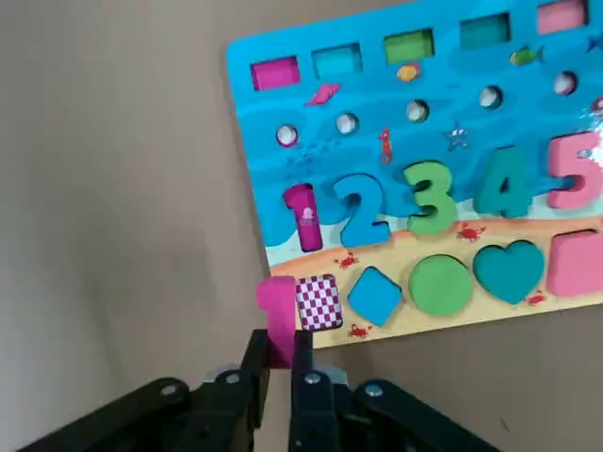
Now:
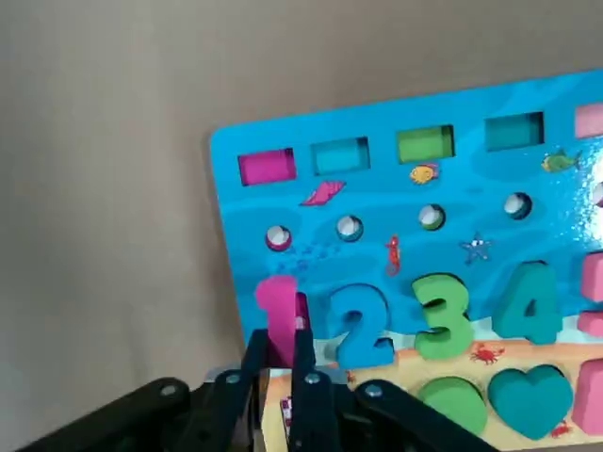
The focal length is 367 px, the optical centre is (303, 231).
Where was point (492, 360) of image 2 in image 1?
[475, 237]
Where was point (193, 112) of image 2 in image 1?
[210, 30]
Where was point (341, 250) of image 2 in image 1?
[341, 143]
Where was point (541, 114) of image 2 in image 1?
[507, 15]
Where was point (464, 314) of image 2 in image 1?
[448, 193]
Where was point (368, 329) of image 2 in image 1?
[367, 212]
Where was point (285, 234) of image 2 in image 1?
[293, 132]
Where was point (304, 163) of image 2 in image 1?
[307, 68]
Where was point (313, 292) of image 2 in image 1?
[318, 182]
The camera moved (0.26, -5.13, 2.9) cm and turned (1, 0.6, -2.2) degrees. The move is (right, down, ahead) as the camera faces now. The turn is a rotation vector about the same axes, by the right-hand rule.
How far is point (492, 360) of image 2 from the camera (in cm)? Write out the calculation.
Match in image 1: (475, 237)
Lens distortion: small
Without the rotation = (475, 237) rotated by (-1, -0.6, 2.2) degrees = (470, 250)
Shift in y = 250 - 360 = -110 px
Pixels from centre = 250 - 231 = 19 px
Depth = (focal length * move down - pixels from centre * move ahead) / shift = (367 * (-5.13) - 19 * 2.9) / (-110) = (-1882.71 - 55.1) / (-110) = -1937.81 / (-110) = 17.6 cm
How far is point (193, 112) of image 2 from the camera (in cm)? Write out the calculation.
Match in image 1: (210, 30)
Lens distortion: small
Without the rotation = (210, 30) rotated by (-1, -0.6, 2.2) degrees = (214, 34)
Shift in y = 34 - 112 = -78 px
Pixels from centre = 34 - 231 = -197 px
Depth = (focal length * move down - pixels from centre * move ahead) / shift = (367 * (-5.13) - (-197) * 2.9) / (-78) = (-1882.71 - (-571.3)) / (-78) = -1311.41 / (-78) = 16.8 cm
